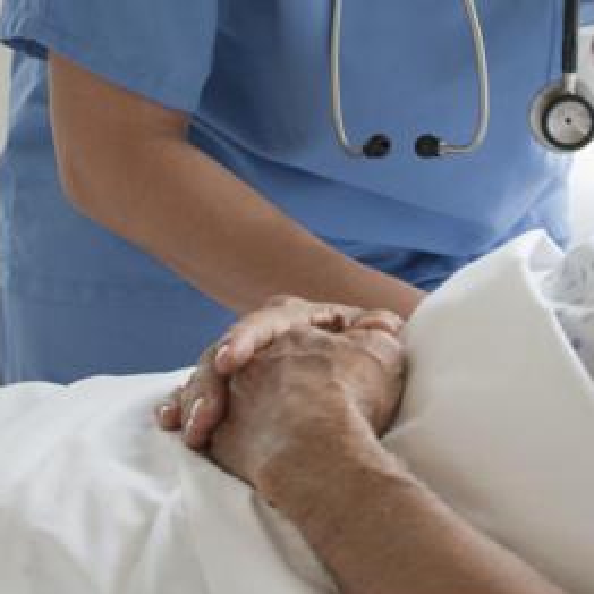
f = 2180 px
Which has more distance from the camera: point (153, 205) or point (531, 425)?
Point (153, 205)
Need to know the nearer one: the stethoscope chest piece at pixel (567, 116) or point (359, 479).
Point (359, 479)
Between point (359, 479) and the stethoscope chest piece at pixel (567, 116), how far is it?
Approx. 1.4 feet
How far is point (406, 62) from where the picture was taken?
Approx. 4.9 feet
